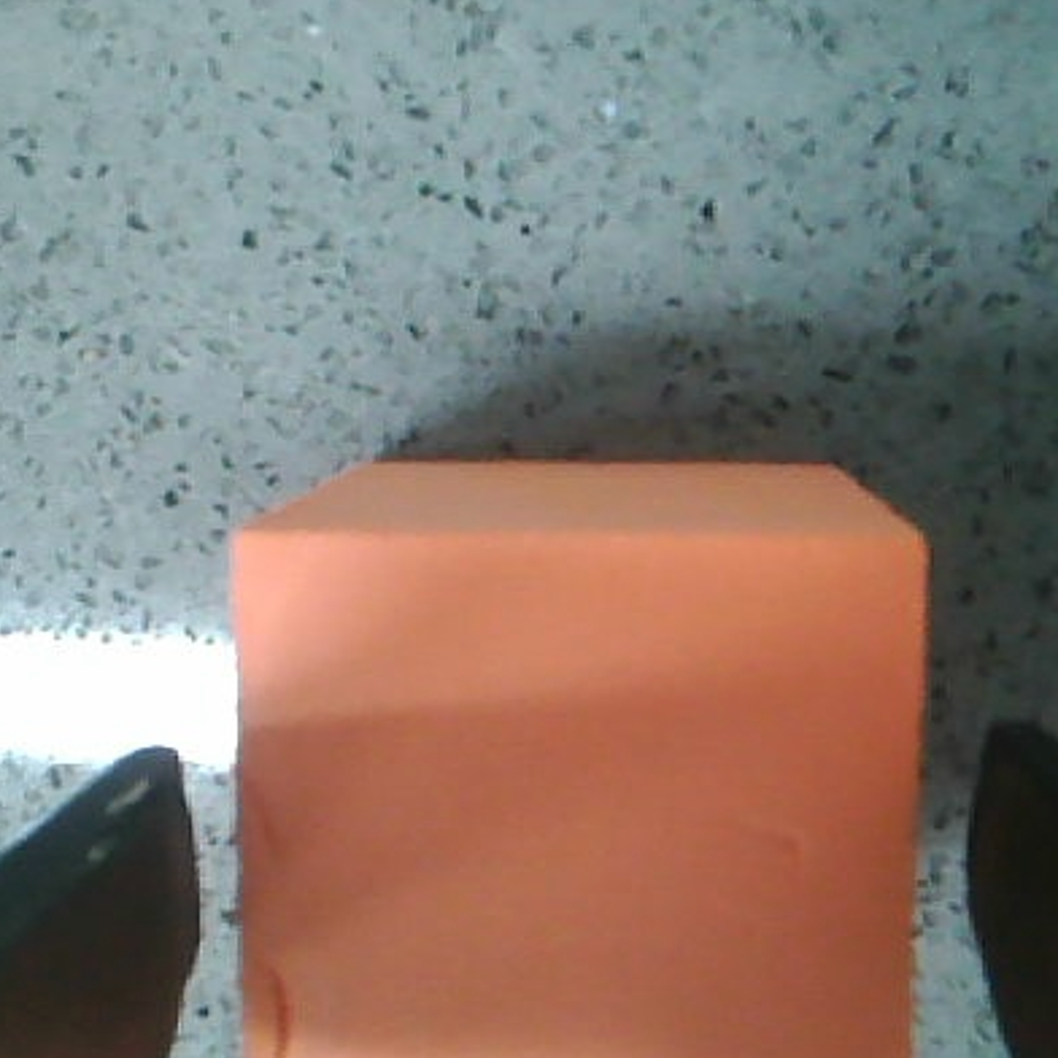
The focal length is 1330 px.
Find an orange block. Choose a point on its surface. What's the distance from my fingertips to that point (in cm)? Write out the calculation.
Where the fingertips would meet: at (613, 838), depth ≈ 11.7 cm
Orange block: at (578, 719), depth ≈ 11.7 cm
Ahead = object depth − fingertip depth = 11.7 − 11.7 = 0.0 cm
Right of the fingertips ≈ -0.3 cm
Down from the fingertips ≈ -1.0 cm
Straight-line distance = √(ahead² + right² + down²) = √(0.0² + (-0.3)² + (-1.0)²) = 1.0 cm
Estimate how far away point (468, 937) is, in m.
0.119
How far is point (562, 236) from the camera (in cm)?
17.3
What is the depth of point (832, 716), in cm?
11.6
